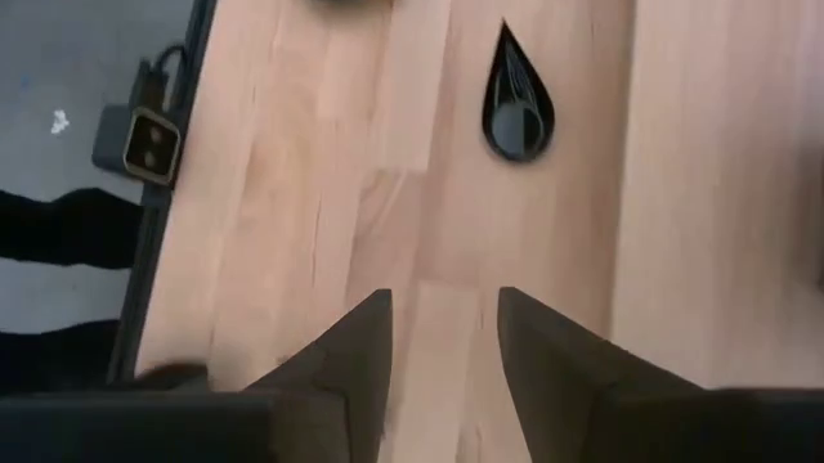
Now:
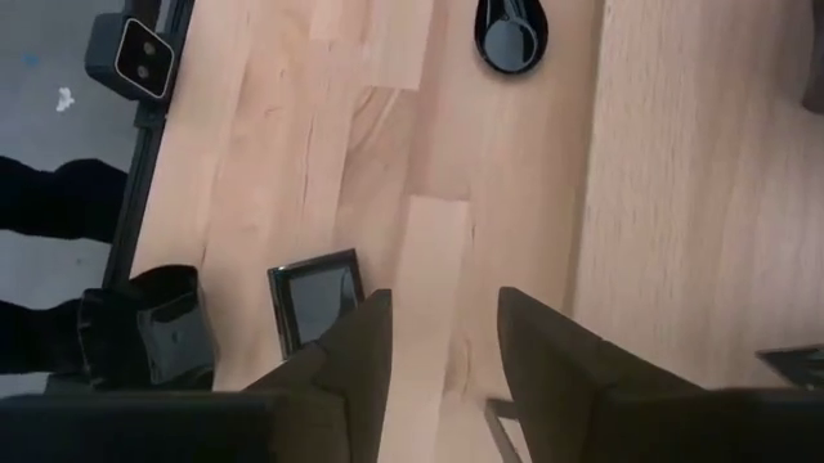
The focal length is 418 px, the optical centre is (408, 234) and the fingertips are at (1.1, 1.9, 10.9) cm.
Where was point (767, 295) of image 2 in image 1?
out of view
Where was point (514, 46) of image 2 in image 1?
[519, 131]
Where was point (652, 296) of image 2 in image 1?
out of view
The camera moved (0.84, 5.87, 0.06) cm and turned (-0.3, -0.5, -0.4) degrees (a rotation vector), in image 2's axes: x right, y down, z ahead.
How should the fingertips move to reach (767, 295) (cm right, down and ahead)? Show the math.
Same point in image 1: out of view, so can't triangulate
Depth by eye ≈ 12.2 cm
Right of the camera = (x - centre x) * depth / focal length = (767 - 408) * 12.2 / 418 = 10.5 cm
Down from the camera = (y - centre y) * depth / focal length = (295 - 234) * 12.2 / 418 = 1.8 cm
Offset = (right, down, depth) - fingertips = (10.5, 1.8, 12.2) - (1.1, 1.9, 10.9) = (9.4, -0.1, 1.3) cm
Between the fingers? no
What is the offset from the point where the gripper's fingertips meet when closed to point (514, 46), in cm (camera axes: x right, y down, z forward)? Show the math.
Same point in image 1: (519, 131)
Lens distortion: small
Corrected for the turn = (519, 131) rotated by (0.3, 0.5, 0.4) degrees = (524, 129)
Parallax in y = 129 - 46 = 83 px
Pixels from centre = 129 - 234 = -105 px
Depth = (focal length * move down - pixels from centre * move ahead) / parallax = (418 * 5.87 - (-105) * 0.06) / 83 = (2453.66 - (-6.3)) / 83 = 2459.96 / 83 = 29.6 cm
Right of the camera = (x - centre x) * depth / focal length = (514 - 408) * 29.6 / 418 = 7.5 cm
Down from the camera = (y - centre y) * depth / focal length = (46 - 234) * 29.6 / 418 = -13.3 cm
Offset = (right, down, depth) - fingertips = (7.5, -13.3, 29.6) - (1.1, 1.9, 10.9) = (6.4, -15.2, 18.7) cm
Between the fingers? no
